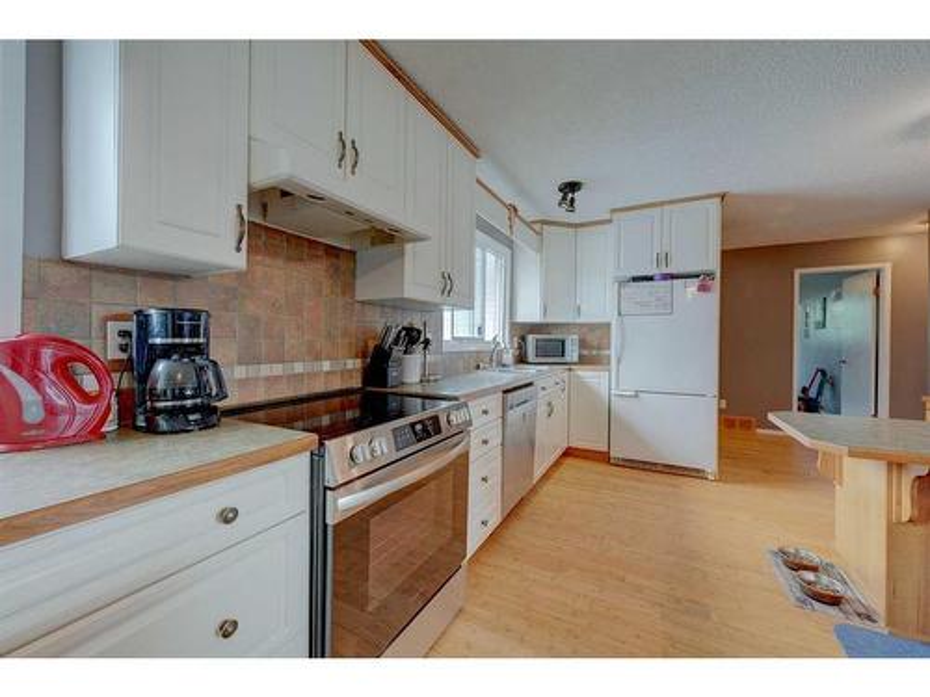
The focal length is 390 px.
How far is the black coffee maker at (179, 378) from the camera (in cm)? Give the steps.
Edges: (179, 307), (179, 432)
Real span ≈ 33.6 cm
Span in pixels = 432 − 307 = 125 px
Distance from the camera = focal length × real span ÷ span in pixels = 390 × 33.6 ÷ 125 = 104.8 cm
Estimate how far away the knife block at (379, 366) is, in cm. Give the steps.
Edges: (377, 344), (377, 388)
Real span ≈ 22.0 cm
Span in pixels = 388 − 344 = 44 px
Distance from the camera = focal length × real span ÷ span in pixels = 390 × 22.0 ÷ 44 = 195.0 cm
